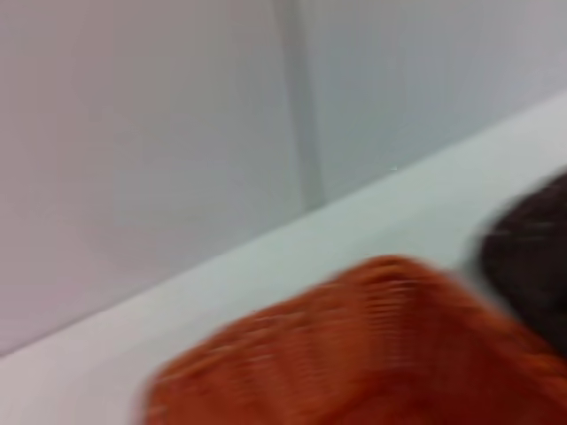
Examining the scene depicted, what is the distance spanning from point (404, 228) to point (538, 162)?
18.3 cm

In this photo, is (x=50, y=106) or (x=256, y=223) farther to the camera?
(x=256, y=223)

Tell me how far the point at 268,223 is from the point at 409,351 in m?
0.232

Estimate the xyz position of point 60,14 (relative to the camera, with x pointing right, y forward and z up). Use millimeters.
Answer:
(-145, 364, 134)

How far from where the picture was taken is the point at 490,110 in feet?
2.221

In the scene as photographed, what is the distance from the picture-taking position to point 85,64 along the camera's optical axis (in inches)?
15.43

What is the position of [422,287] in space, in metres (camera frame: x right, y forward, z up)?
(0.104, 0.391, -0.052)

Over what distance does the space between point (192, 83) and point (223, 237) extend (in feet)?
0.619

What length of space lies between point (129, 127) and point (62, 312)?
0.209 m

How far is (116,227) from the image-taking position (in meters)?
0.502

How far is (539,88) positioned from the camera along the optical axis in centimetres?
70.1

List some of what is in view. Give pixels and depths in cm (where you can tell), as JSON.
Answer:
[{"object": "brown basket", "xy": [532, 256]}, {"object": "orange basket", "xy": [372, 353], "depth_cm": 42.5}]

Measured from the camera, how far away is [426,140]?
0.650 metres

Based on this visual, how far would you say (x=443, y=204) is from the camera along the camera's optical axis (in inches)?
23.46

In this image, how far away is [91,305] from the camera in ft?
1.775

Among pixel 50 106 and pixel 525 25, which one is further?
pixel 525 25

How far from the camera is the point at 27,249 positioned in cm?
46.8

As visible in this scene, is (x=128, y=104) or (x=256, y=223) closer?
(x=128, y=104)
